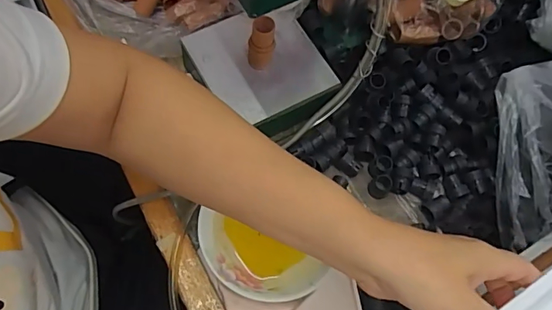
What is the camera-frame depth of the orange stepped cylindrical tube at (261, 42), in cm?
44.0
